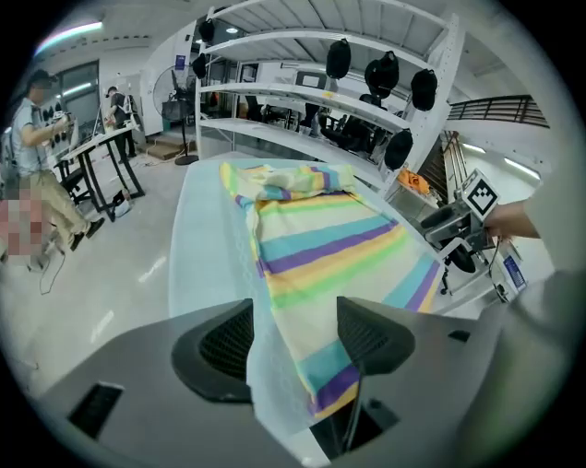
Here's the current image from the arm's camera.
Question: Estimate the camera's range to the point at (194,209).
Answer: 23.4 centimetres.

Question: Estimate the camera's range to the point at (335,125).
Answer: 160.6 centimetres.

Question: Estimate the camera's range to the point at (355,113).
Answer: 99.1 centimetres.

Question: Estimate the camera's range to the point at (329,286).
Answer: 18.9 centimetres.

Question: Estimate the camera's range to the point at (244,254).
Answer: 19.7 centimetres.

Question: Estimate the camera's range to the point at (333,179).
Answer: 35.9 centimetres.

